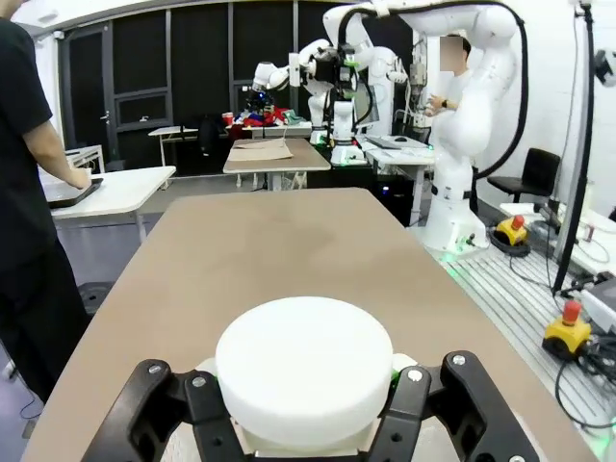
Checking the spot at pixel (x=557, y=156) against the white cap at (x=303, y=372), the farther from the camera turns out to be the spot at pixel (x=557, y=156).
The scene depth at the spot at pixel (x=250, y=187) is 4.28 meters.
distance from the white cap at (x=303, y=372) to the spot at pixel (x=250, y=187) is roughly 4.31 meters
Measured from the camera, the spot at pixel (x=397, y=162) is 1.93 meters away.
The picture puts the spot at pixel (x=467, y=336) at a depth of 0.43 meters.
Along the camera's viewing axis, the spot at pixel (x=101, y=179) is 1.25 meters out.
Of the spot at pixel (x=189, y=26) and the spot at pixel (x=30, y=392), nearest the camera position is the spot at pixel (x=30, y=392).
